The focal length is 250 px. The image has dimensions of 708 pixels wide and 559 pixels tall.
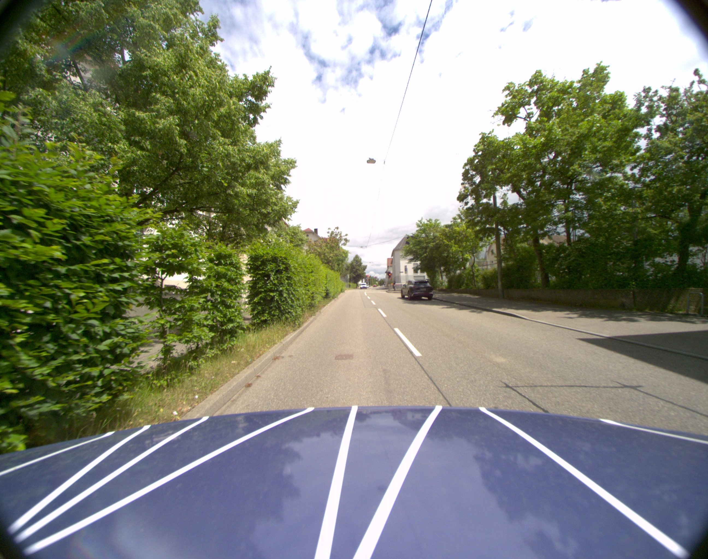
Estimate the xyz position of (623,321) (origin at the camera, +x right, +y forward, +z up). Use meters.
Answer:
(8.52, 7.90, -1.25)

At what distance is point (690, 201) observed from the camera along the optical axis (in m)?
9.06

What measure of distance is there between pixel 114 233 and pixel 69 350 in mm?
1059

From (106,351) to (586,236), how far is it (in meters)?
17.2

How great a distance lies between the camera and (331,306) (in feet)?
54.6

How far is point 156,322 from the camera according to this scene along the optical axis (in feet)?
11.0

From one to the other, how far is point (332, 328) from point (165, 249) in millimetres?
6456

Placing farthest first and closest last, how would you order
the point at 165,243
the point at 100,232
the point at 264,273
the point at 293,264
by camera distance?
1. the point at 293,264
2. the point at 264,273
3. the point at 165,243
4. the point at 100,232

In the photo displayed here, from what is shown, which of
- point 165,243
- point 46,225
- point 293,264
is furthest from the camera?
point 293,264

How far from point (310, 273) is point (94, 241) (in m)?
8.07

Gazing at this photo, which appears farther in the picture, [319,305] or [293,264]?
[319,305]

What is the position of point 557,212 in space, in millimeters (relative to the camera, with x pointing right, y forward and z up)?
(9561, 11778, 3314)

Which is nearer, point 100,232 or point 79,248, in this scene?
point 79,248

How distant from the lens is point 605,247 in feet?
33.9

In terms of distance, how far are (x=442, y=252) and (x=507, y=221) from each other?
394 inches

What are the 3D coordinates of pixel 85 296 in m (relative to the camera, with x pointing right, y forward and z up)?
(-2.16, 1.99, -0.12)

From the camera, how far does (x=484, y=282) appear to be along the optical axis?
20.5m

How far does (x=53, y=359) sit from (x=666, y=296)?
1554cm

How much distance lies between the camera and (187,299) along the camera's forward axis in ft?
12.9

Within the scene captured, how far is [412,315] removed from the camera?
36.6ft

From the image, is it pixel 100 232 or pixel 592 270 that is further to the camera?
pixel 592 270

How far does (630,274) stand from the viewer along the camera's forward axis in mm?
9952

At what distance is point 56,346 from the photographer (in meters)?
1.72
